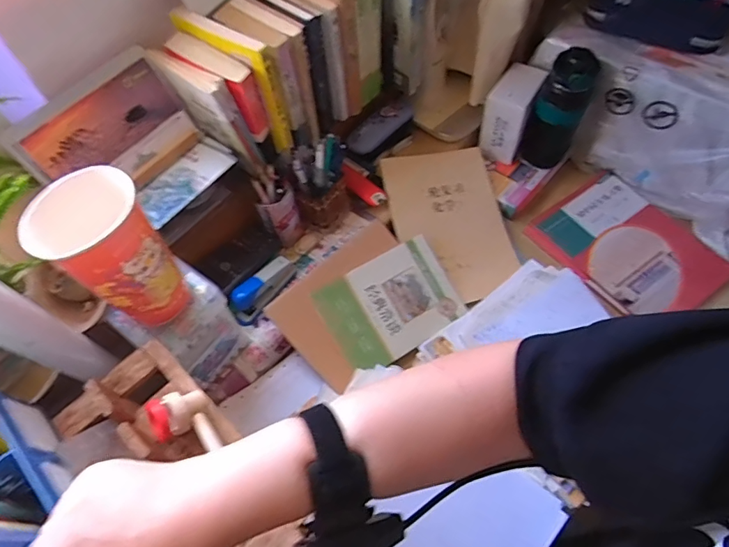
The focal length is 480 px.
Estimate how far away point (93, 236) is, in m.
0.503
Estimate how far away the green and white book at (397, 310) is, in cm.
80.9
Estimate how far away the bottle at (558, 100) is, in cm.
88.2
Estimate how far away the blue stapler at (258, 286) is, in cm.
78.4
